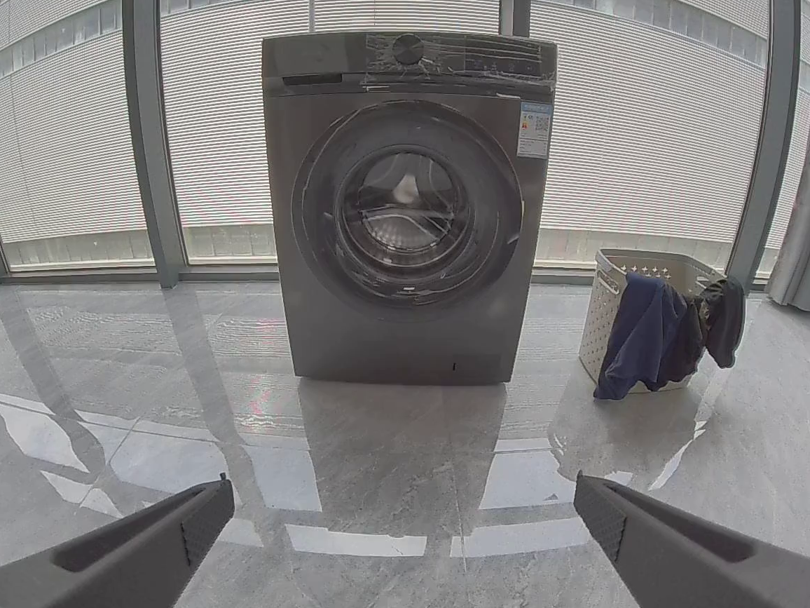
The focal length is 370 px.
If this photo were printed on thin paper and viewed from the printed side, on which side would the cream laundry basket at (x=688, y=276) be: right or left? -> Right.
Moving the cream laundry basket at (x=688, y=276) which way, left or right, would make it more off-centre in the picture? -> Right.
